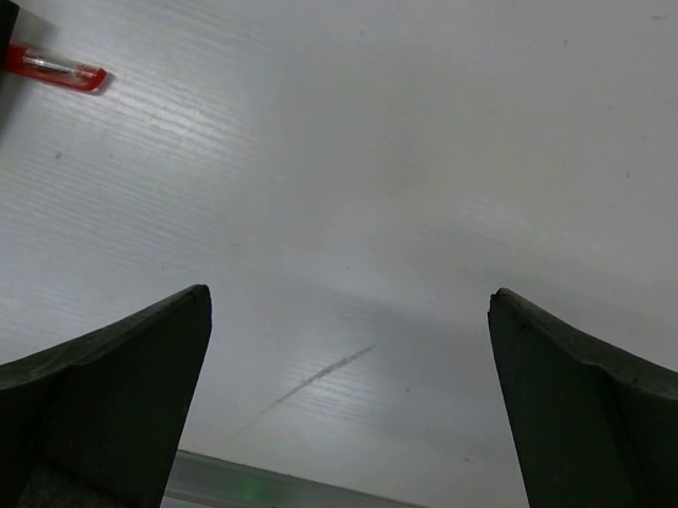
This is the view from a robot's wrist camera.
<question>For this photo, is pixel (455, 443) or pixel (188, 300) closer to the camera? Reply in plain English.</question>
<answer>It's pixel (188, 300).</answer>
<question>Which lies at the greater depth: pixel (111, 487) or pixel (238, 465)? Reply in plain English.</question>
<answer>Pixel (238, 465) is the farther one.</answer>
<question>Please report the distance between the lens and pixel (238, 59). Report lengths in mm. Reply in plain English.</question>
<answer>That's 248 mm.</answer>
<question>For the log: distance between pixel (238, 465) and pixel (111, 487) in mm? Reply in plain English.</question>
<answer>About 201 mm.</answer>
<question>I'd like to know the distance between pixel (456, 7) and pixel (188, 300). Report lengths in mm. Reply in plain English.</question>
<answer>My estimate is 213 mm.</answer>
